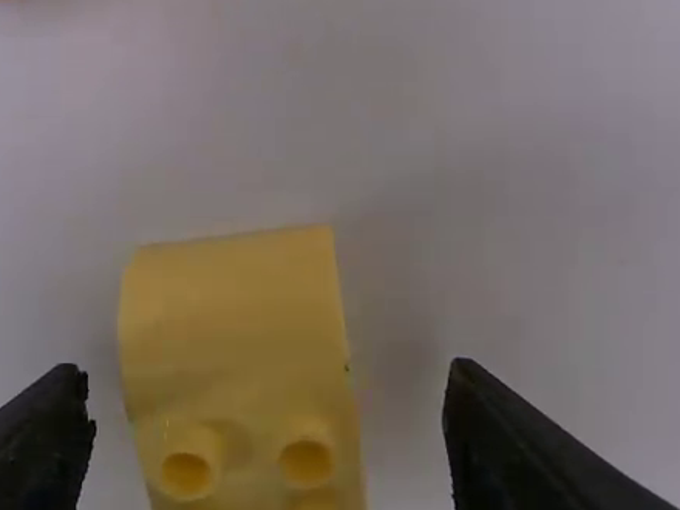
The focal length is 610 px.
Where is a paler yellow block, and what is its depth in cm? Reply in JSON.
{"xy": [241, 410], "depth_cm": 7.6}
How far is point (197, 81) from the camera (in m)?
0.086
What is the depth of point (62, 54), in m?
0.086
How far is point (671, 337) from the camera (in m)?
0.097
